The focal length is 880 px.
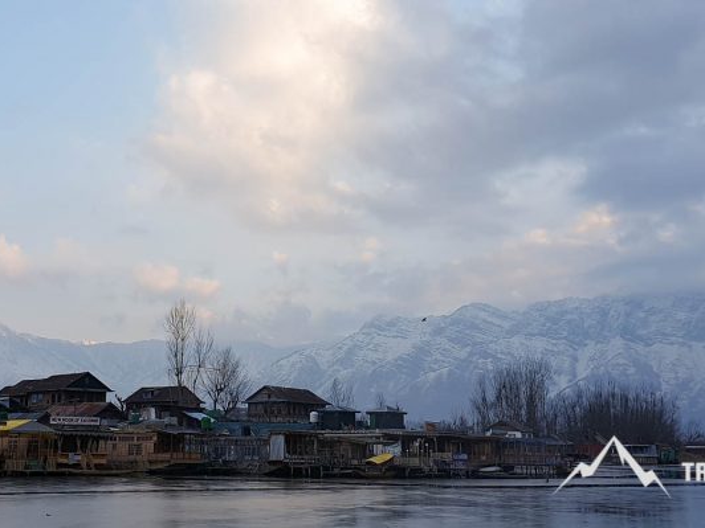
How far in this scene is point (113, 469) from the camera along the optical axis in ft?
250

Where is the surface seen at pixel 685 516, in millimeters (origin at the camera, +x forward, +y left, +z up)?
(34425, -12329, -9463)

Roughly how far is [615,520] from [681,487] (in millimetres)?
35839

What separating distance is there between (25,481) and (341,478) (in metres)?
28.4

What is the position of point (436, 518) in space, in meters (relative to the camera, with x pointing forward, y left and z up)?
(30.79, -2.85, -8.79)

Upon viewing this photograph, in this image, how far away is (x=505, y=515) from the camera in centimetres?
3298

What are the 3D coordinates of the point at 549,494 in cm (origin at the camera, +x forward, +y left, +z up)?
(5168, -1110, -1317)

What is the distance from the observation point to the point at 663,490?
56.4 metres

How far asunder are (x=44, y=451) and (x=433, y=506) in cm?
4909

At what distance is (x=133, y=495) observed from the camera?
42.6m

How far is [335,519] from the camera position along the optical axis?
29451 mm

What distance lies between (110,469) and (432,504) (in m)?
45.7

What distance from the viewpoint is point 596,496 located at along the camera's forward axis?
4850 cm

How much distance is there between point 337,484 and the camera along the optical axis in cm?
6215

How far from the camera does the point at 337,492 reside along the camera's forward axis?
1942 inches

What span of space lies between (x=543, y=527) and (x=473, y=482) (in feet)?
147

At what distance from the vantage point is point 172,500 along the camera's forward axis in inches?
1512

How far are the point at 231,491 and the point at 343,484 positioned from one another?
49.3 ft
